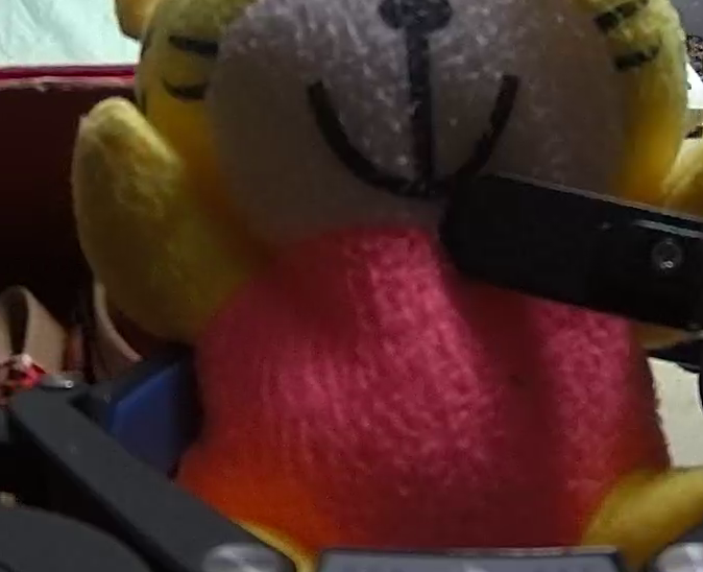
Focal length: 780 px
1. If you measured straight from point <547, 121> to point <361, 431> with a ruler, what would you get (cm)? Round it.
My estimate is 6 centimeters.
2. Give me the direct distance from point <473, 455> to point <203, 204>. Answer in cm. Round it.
Best guess: 7 centimeters.
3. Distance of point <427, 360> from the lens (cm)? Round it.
I'd estimate 13 centimeters.
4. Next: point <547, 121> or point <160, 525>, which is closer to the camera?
Looks like point <160, 525>.
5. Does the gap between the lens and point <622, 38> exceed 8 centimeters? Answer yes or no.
yes
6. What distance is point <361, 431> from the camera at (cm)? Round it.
It's roughly 12 centimeters from the lens.
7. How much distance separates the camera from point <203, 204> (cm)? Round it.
14 centimeters, roughly.
